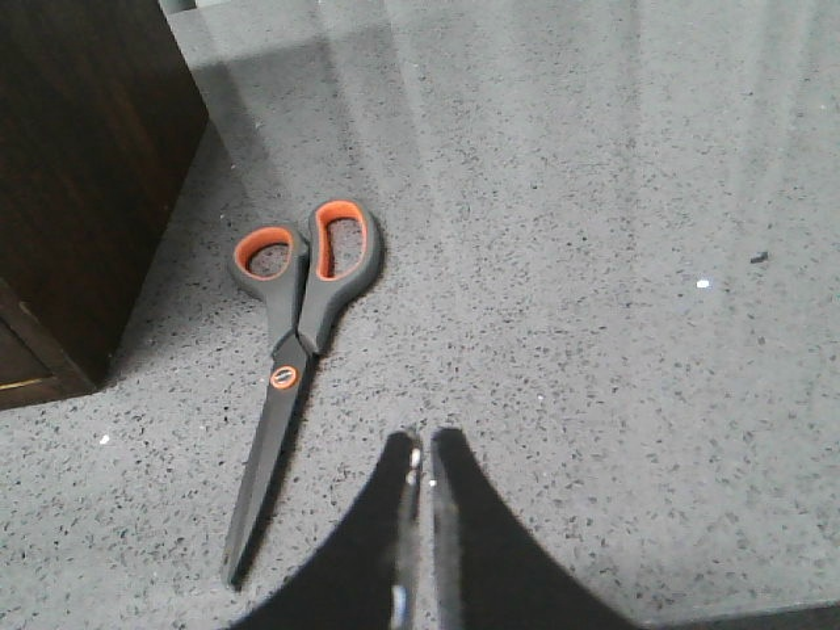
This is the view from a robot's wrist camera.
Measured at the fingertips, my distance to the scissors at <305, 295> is 188 mm.
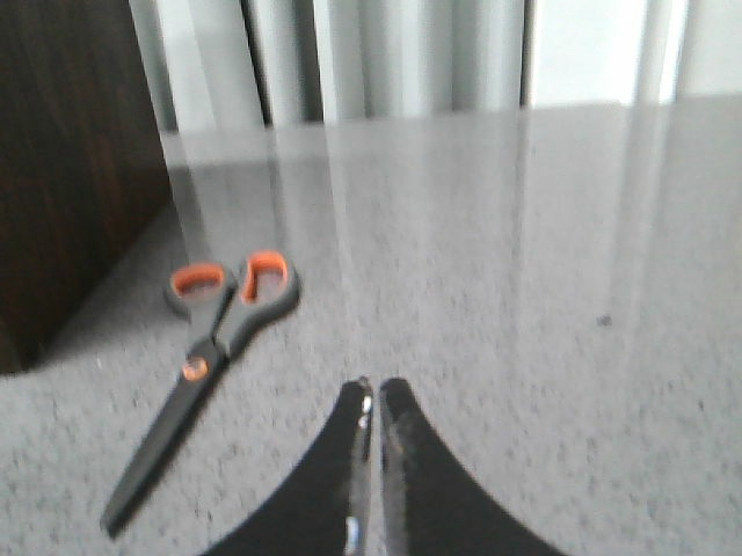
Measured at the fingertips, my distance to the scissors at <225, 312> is 210 mm.
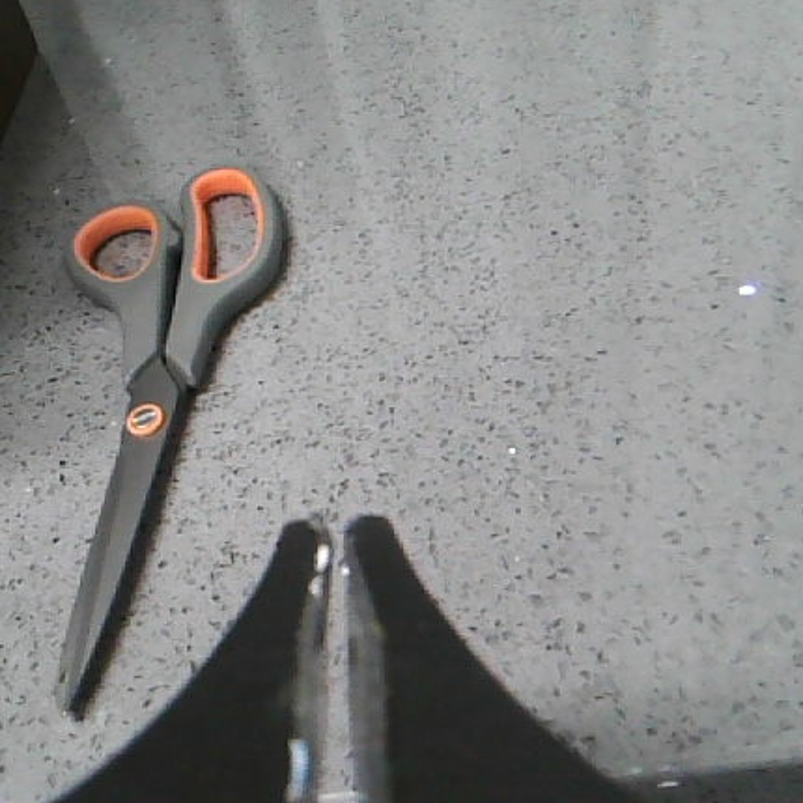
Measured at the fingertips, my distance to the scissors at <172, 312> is 192 mm.
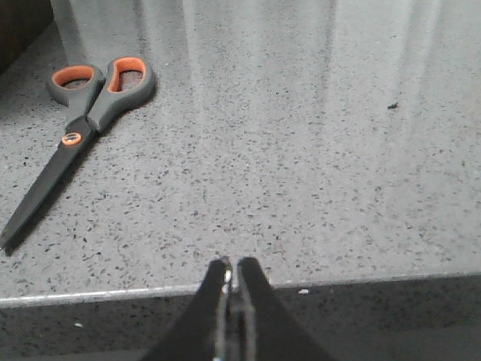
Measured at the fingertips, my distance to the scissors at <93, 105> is 203 mm.
